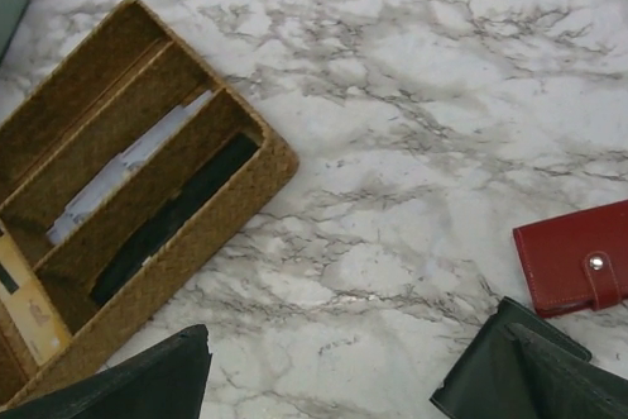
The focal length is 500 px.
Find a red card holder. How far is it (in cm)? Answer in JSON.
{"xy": [597, 257], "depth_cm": 37.8}
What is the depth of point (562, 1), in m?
0.465
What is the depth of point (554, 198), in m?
0.423
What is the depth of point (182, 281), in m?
0.470
